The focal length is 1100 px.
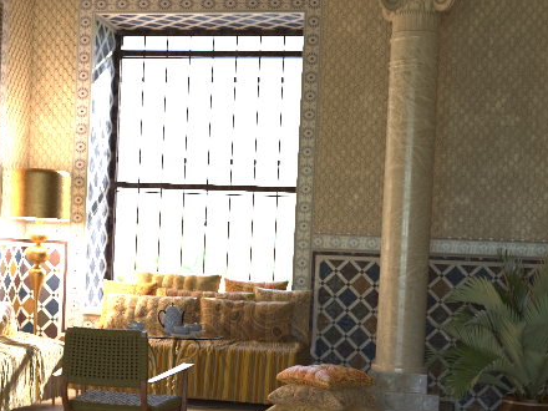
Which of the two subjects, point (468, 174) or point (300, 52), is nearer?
point (468, 174)

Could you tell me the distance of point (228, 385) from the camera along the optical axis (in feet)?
42.1

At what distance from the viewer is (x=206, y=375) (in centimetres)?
1288

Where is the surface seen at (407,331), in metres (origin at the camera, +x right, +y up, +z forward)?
(1.57, -1.49, 12.98)

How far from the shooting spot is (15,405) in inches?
439

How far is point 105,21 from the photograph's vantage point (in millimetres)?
15256

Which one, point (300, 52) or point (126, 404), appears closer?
point (126, 404)

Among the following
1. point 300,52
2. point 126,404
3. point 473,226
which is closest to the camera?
point 126,404

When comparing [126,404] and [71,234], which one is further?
[71,234]

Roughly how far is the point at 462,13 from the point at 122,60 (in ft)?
16.3

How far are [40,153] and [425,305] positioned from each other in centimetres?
556

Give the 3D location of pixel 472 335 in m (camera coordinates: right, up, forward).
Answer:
(2.22, -1.46, 12.39)

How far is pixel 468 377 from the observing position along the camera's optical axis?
11542 mm

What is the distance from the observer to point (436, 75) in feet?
43.6

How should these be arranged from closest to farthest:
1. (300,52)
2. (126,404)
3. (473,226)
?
(126,404), (473,226), (300,52)

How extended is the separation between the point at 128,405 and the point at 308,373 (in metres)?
4.04

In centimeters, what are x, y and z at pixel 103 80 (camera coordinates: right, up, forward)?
(-234, 171, 1527)

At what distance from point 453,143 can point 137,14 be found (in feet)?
14.7

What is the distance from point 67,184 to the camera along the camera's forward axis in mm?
13911

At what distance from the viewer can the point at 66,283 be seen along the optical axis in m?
14.7

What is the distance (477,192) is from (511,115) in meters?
1.02

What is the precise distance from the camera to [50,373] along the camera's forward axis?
1214cm

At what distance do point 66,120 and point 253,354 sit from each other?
431cm
